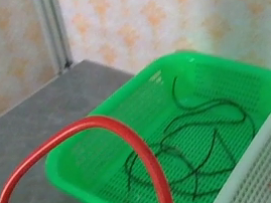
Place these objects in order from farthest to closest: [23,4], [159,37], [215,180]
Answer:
[23,4], [159,37], [215,180]

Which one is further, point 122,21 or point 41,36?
point 41,36

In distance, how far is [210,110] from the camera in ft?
2.445

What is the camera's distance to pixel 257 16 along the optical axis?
636 millimetres

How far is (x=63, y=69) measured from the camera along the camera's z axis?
3.365ft

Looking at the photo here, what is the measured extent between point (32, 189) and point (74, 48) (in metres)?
0.434

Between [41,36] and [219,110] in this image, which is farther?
[41,36]

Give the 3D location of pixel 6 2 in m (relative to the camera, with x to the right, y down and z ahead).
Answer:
(-0.276, -0.214, 0.868)

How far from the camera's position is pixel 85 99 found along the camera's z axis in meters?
0.849

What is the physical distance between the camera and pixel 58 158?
57.7 centimetres

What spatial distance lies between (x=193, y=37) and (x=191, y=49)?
28 mm

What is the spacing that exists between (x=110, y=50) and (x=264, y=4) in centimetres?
40.3

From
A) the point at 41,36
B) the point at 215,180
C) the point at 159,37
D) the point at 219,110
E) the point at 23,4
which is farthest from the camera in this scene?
the point at 41,36

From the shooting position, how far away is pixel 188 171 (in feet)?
2.085

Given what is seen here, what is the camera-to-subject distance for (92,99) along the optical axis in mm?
846

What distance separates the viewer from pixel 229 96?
0.733 meters

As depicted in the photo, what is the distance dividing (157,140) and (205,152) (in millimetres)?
93

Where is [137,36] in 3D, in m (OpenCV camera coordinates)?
(0.005, -0.139, 0.838)

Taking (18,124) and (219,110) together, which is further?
(18,124)

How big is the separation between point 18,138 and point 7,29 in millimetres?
261

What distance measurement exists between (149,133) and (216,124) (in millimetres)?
122

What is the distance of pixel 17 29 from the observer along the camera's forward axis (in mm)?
911

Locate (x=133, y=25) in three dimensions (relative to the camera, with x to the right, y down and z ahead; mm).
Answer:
(-3, -160, 828)
